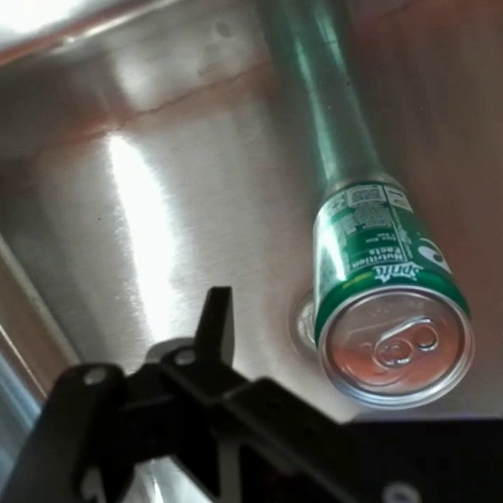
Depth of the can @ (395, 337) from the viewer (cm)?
About 16.9 centimetres.
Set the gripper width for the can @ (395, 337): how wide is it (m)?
About 0.047 metres.
